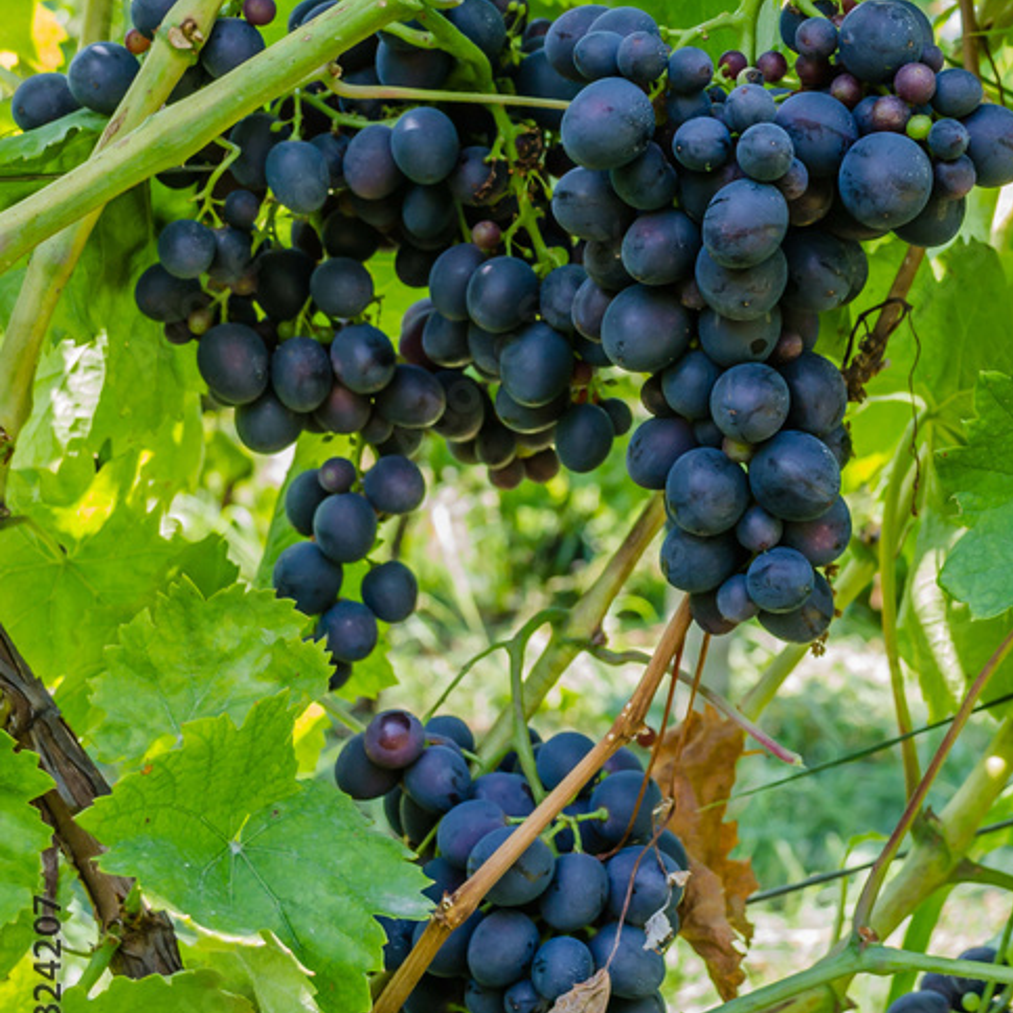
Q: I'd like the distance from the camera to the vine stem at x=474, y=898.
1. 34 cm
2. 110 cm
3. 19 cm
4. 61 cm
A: 4
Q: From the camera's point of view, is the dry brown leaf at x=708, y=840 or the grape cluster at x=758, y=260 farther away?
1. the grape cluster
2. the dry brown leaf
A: 2
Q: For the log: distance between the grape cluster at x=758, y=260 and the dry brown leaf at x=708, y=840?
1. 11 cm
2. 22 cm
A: 2
